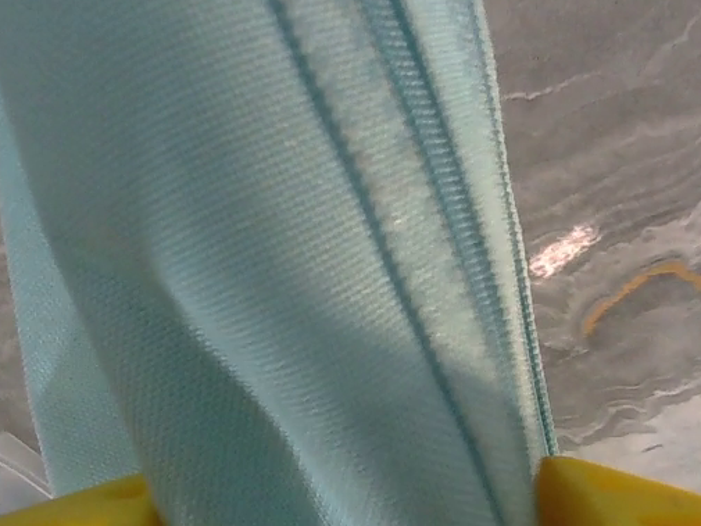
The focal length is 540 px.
In the comparison between the spot at <415, 61> and the spot at <539, 303>, the closer to the camera is the spot at <415, 61>.
The estimated depth of the spot at <549, 296> from the camera is 11.8 centimetres.
Of the spot at <628, 228> and the spot at <229, 462>, the lower depth value goes to the spot at <229, 462>.
The spot at <38, 473> is farther from the camera than the spot at <475, 178> by 3.2 centimetres.
The spot at <628, 228> lies at a distance from the spot at <539, 303> of about 2.4 centimetres.
